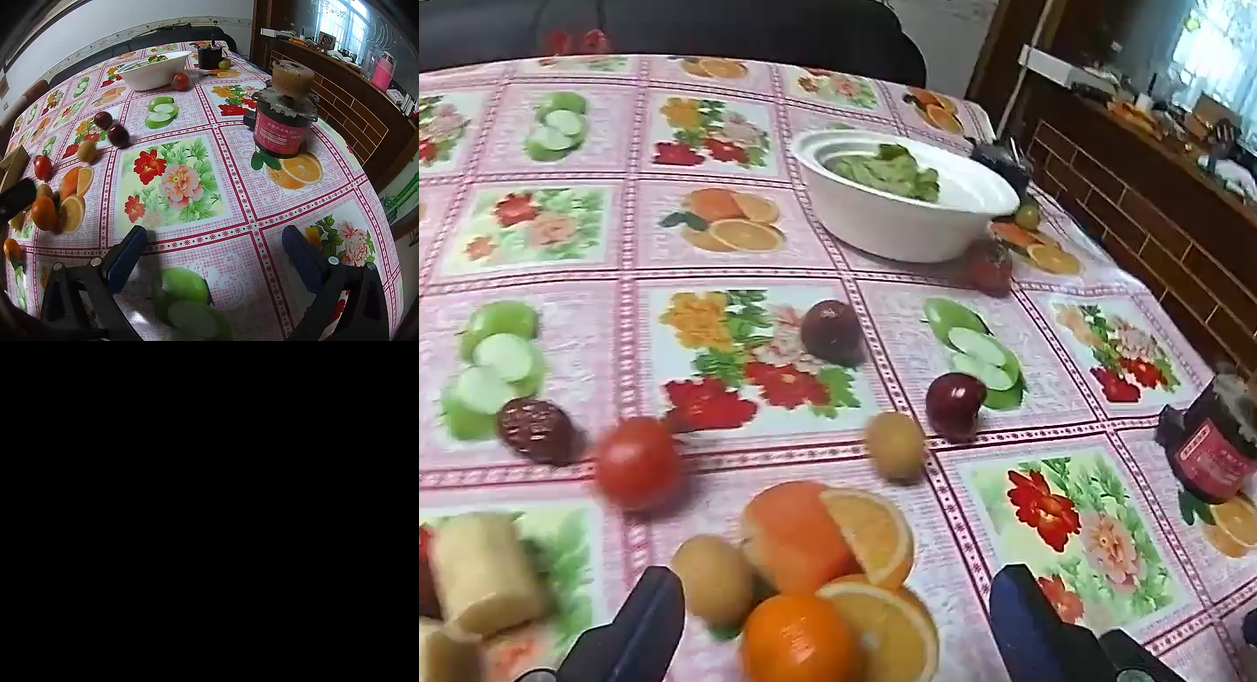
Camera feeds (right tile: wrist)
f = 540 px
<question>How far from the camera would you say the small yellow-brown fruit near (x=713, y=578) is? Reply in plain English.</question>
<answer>I'd estimate 13.6 centimeters.</answer>
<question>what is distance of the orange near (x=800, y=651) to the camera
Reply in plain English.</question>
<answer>Around 11.3 centimeters.</answer>
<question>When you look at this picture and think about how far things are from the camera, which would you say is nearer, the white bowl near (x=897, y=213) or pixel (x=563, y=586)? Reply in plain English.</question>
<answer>Pixel (x=563, y=586), I think.</answer>
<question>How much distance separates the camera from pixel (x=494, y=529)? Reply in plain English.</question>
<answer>Around 13.5 centimeters.</answer>
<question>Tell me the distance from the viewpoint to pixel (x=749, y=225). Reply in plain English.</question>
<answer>28.9 centimeters from the camera.</answer>
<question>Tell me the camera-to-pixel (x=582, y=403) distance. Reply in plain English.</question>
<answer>About 19.1 centimeters.</answer>
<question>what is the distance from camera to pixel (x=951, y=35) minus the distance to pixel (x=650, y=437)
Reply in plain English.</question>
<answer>Roughly 132.5 centimeters farther from the camera.</answer>
